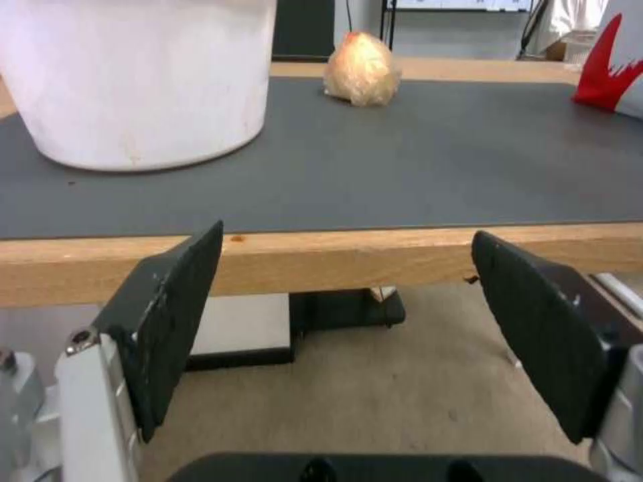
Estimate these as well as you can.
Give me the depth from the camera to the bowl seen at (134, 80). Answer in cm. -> about 21.6 cm
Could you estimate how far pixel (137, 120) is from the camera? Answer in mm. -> about 229 mm
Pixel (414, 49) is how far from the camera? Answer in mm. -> about 2922 mm
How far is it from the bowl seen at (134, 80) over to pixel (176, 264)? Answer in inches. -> about 6.6 in
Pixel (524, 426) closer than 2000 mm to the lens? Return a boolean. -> true
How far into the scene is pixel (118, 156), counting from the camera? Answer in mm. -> about 240 mm
